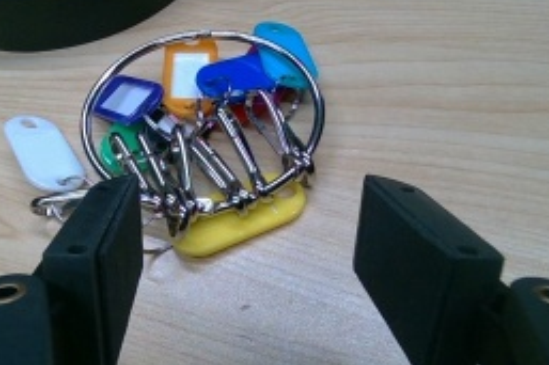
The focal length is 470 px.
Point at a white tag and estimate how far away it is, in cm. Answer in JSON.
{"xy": [43, 152], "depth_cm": 17.5}
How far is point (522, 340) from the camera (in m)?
0.061
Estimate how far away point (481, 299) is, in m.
0.070
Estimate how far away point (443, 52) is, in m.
0.196
